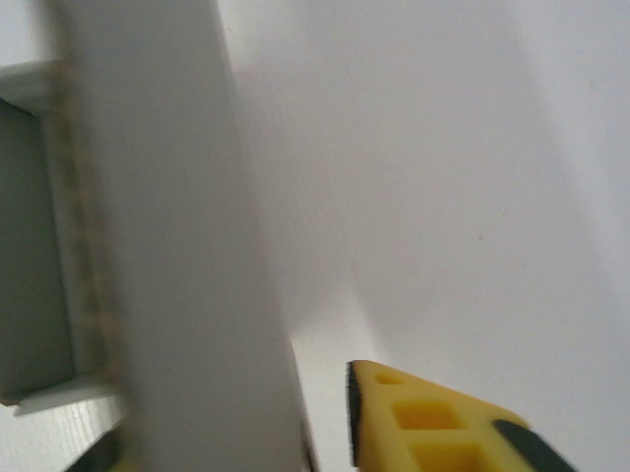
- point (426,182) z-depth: 0.21 metres.
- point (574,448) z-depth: 0.20 metres.
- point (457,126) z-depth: 0.21 metres.
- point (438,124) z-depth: 0.21 metres.
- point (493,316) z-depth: 0.20 metres.
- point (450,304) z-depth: 0.20 metres.
